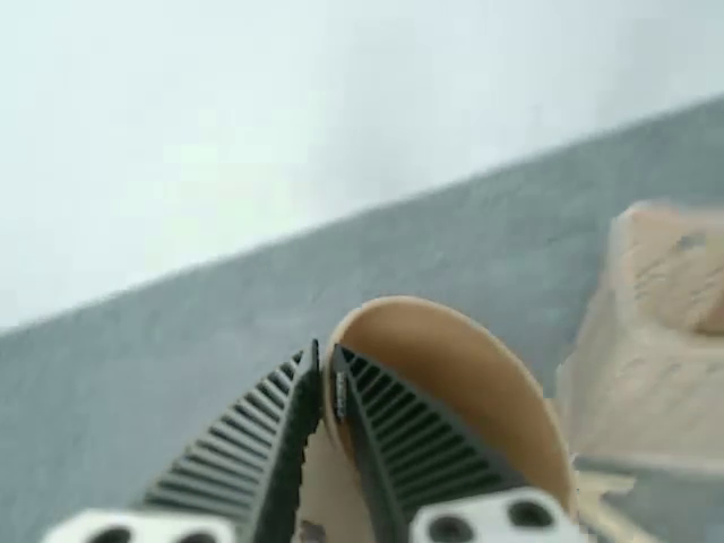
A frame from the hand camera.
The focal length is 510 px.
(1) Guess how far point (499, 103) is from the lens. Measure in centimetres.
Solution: 45.3
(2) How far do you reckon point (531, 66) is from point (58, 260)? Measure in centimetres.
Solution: 43.6
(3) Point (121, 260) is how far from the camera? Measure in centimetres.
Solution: 46.3
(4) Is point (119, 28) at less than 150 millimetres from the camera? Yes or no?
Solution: No.
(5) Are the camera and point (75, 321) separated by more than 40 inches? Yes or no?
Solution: No.
